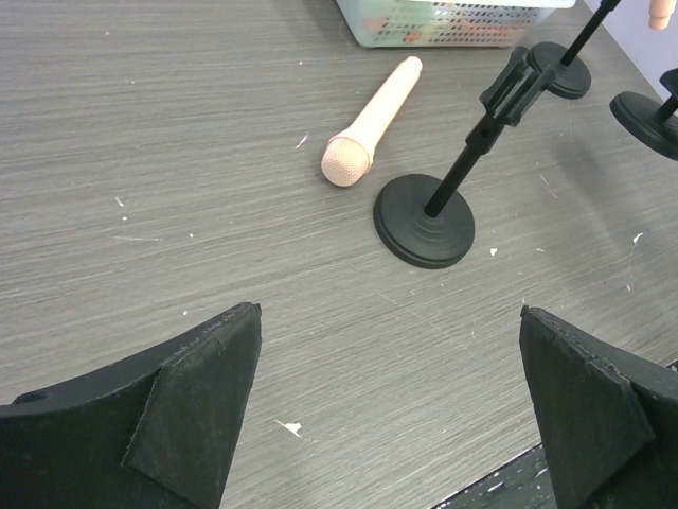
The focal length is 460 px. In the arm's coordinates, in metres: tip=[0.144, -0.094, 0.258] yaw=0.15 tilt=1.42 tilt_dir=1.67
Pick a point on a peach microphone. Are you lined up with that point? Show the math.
Peach microphone: pixel (352, 143)
Where the gripper would land if it went straight down: (288, 438)
Offset right in the image ~ 0.022 m
Offset up in the image ~ 0.269 m
Image right, in the arm's axes = (cos(yaw), sin(yaw)) = (cos(0.15), sin(0.15)) = (0.989, 0.149)
Image up, in the arm's axes = (-sin(yaw), cos(yaw)) = (-0.149, 0.989)
Move = offset right * image right + offset up * image up = 0.022 * (0.989, 0.149) + 0.269 * (-0.149, 0.989) = (-0.018, 0.269) m
Goal = tip + move = (0.144, -0.094) + (-0.018, 0.269) = (0.126, 0.175) m
Length of the move = sqrt((-0.018)**2 + 0.269**2) = 0.270 m
Lined up (within 0.02 m)? 0.270 >= 0.02, so no
